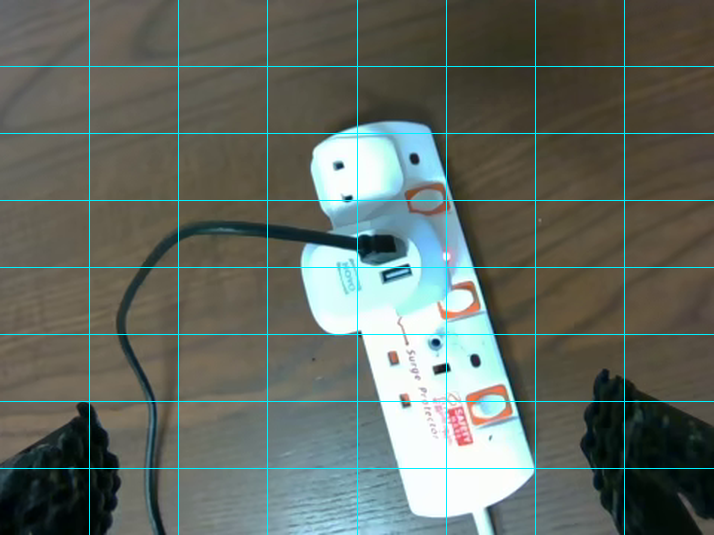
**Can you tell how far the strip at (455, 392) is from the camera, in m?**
0.250 metres

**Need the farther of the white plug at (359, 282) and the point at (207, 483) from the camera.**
The point at (207, 483)

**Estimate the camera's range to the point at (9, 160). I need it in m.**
0.347 metres

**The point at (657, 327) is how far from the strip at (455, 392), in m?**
0.113 metres

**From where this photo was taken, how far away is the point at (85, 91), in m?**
0.338 metres

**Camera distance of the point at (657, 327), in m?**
0.261 metres

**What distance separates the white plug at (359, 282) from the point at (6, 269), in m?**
0.282 metres

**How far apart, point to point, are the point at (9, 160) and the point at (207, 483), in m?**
0.278 metres

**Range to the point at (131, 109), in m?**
0.329 metres

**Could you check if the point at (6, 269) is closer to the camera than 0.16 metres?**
No

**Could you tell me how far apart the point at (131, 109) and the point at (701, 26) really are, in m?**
0.350 metres

